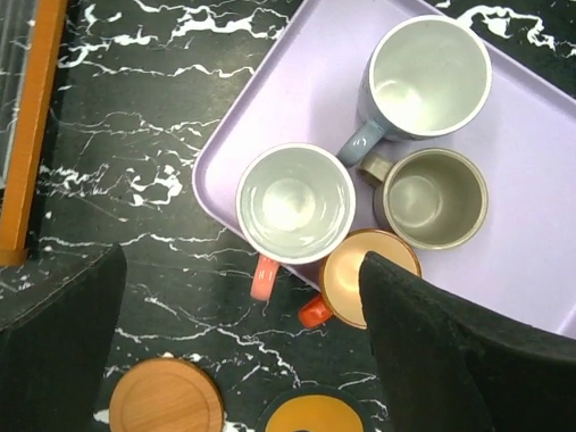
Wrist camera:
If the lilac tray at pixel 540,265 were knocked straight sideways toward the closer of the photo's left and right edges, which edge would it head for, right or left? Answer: Right
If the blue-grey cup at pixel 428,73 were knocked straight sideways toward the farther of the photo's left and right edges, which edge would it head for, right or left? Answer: Left
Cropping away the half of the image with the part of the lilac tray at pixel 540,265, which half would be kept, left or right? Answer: Left
